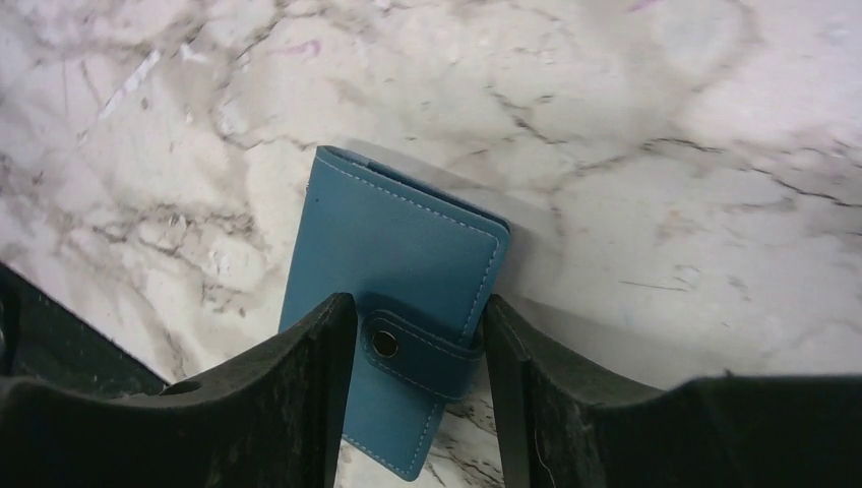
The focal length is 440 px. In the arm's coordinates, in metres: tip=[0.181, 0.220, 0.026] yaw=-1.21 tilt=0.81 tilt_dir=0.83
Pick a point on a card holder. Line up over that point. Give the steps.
Card holder: pixel (403, 246)
Where the gripper would land: (418, 302)
Error right in the image ≈ -0.003 m
Error up in the image ≈ 0.020 m
Image right, in the arm's axes = (cos(yaw), sin(yaw)) = (cos(-1.21), sin(-1.21)) = (0.353, -0.936)
Image up, in the arm's axes = (-sin(yaw), cos(yaw)) = (0.936, 0.353)
Move = error right × image right + error up × image up = -0.003 × (0.353, -0.936) + 0.020 × (0.936, 0.353) = (0.018, 0.010) m
Goal = tip + move = (0.181, 0.220) + (0.018, 0.010) = (0.199, 0.230) m
Length of the move = √(0.018² + 0.010²) = 0.021 m
Lined up before the move (within 0.02 m)? 0.021 ≥ 0.02, so no
